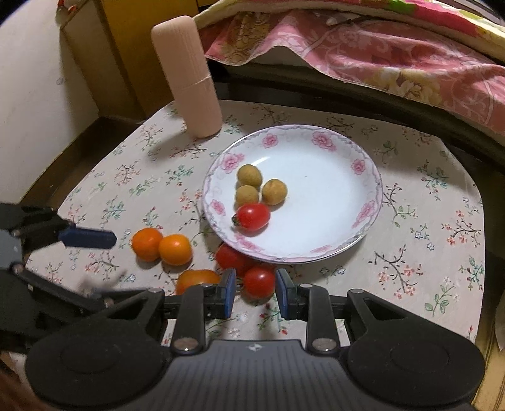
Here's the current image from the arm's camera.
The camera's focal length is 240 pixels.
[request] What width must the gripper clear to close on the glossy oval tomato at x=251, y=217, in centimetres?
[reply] 3.5 centimetres
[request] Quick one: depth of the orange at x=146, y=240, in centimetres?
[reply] 22.1 centimetres
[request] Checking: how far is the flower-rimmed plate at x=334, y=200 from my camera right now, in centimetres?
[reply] 23.7 centimetres
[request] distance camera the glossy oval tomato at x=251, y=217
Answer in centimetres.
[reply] 21.4 centimetres
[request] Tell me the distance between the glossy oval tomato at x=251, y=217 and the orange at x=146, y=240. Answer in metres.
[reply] 0.110 metres
